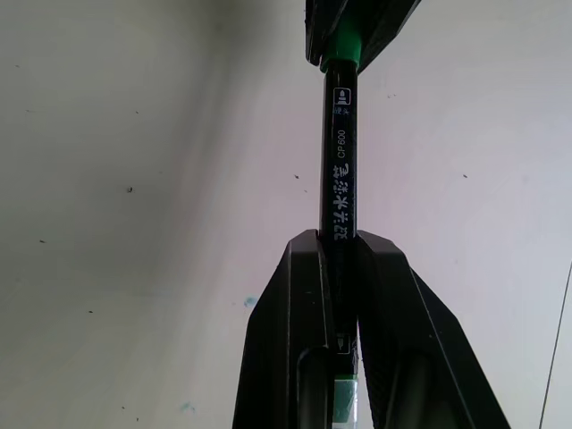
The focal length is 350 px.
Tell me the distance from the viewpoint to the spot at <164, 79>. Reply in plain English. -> From where the picture was taken, the spot at <164, 79> is about 12.1 cm away.
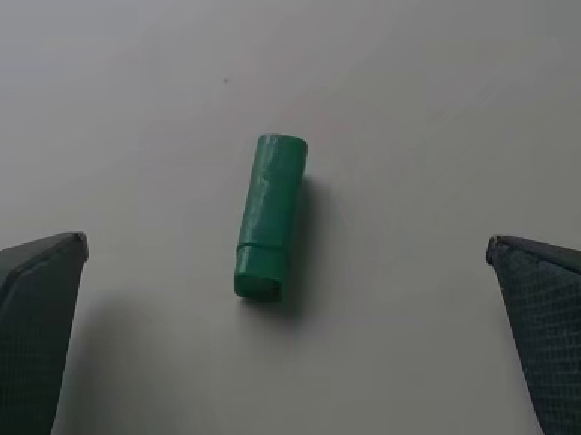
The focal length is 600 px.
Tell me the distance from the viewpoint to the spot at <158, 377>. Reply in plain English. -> From where the picture was taken, the spot at <158, 377> is about 9.9 cm away.
